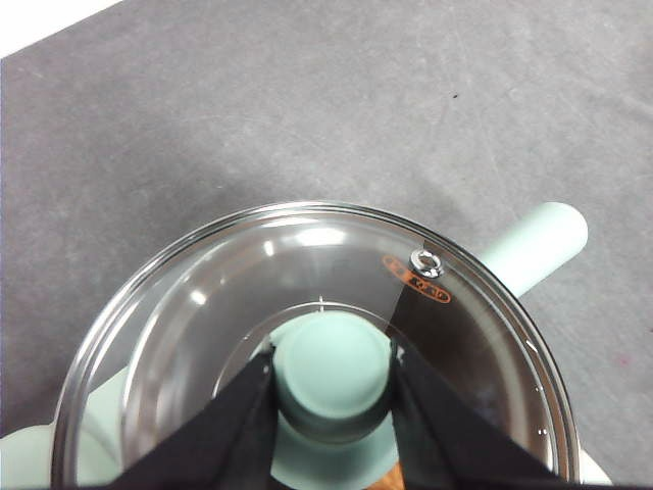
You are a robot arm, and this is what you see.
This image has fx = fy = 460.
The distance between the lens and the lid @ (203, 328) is 177 mm.
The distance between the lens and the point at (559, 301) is 354 mm.
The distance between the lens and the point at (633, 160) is 418 mm.
